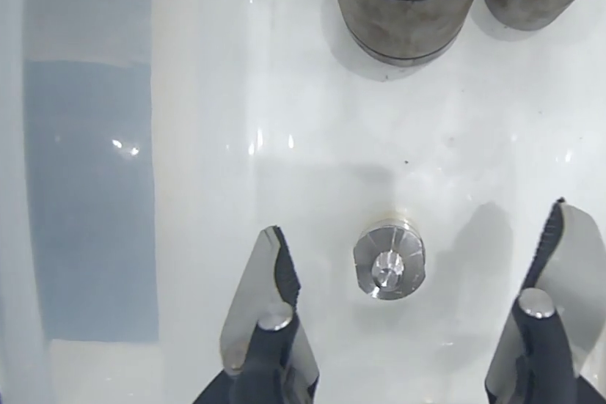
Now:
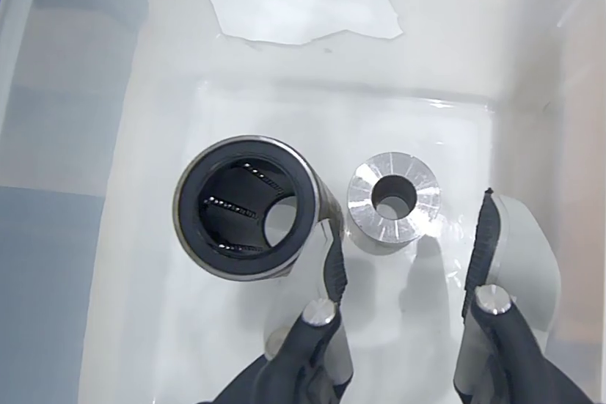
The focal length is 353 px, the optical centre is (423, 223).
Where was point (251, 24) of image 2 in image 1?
out of view
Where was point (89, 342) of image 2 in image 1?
[157, 159]
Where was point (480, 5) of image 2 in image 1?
out of view
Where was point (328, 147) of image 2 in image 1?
out of view
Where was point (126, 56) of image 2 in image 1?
out of view
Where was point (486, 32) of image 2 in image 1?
out of view
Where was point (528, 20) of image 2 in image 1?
out of view
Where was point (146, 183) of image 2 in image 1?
out of view
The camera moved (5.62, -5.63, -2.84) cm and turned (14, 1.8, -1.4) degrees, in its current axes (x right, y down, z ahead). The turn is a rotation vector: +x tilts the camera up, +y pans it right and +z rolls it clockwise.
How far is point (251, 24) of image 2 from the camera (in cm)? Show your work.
In image 1: out of view, so can't triangulate
Depth ≈ 15.1 cm
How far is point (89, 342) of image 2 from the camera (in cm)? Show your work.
In image 1: (157, 159)
Lens distortion: too large to triangulate
Depth ≈ 17.4 cm
